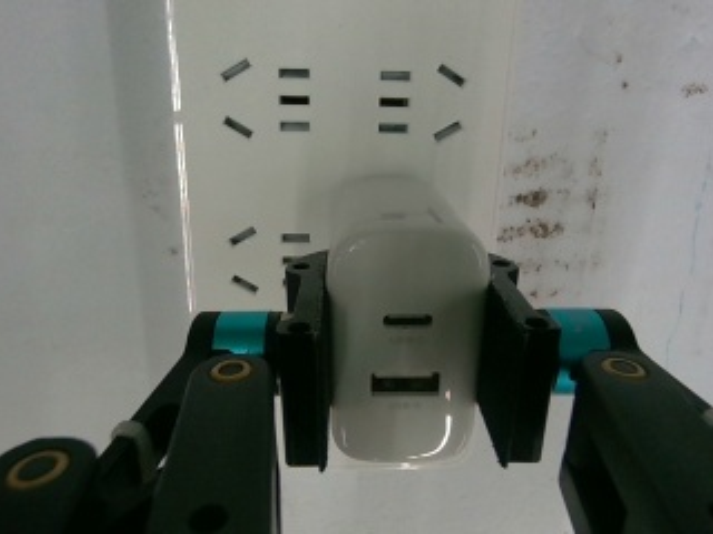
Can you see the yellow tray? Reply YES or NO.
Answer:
NO.
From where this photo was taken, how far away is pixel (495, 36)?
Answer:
Approx. 0.119 m.
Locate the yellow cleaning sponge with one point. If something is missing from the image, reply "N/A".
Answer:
N/A
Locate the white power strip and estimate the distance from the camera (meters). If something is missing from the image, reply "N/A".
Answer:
(344, 134), 0.124 m
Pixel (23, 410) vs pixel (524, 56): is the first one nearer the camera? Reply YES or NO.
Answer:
NO.
